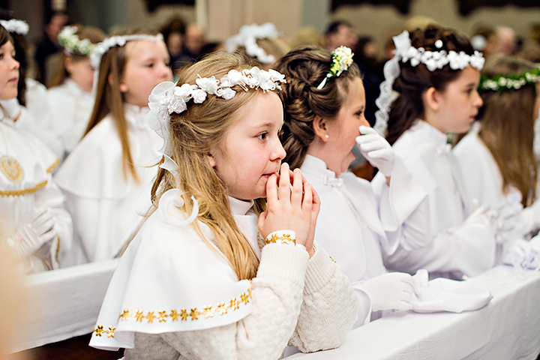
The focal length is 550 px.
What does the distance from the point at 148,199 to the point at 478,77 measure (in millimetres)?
2114

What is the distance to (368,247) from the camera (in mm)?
2406

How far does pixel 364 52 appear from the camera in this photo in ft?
25.1

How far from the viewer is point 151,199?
1781mm

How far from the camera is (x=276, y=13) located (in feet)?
21.4

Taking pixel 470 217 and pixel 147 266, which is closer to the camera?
pixel 147 266

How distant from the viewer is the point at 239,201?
1788 mm

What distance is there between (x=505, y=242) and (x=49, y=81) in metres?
5.10

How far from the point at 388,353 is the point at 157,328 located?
72 centimetres

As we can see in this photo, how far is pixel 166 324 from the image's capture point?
4.74 ft

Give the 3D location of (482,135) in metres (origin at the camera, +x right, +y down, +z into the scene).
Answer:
(1.45, -0.30, 3.77)

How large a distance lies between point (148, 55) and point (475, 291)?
2.33 metres

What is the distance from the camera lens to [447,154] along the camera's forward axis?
329 cm

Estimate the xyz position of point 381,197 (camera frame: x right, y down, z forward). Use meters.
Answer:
(0.53, 0.08, 2.61)

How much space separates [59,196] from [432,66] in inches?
82.7

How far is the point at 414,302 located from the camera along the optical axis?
6.86 feet

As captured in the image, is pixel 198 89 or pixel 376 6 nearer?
pixel 198 89

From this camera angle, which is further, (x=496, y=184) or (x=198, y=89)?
(x=496, y=184)

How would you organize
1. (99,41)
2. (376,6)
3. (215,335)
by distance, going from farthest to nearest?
(376,6)
(99,41)
(215,335)

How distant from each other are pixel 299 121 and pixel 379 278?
2.28 feet

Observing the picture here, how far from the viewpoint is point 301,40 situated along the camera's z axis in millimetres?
5531

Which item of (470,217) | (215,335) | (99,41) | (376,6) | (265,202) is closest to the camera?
(215,335)

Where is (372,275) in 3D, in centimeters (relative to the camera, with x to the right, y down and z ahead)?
(44, 41, 236)
